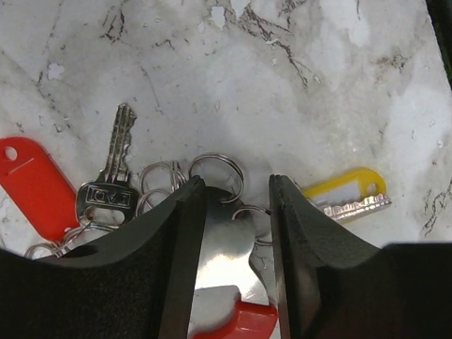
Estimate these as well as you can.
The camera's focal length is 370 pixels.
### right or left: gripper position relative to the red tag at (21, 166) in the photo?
right

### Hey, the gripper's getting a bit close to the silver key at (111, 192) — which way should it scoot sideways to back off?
right

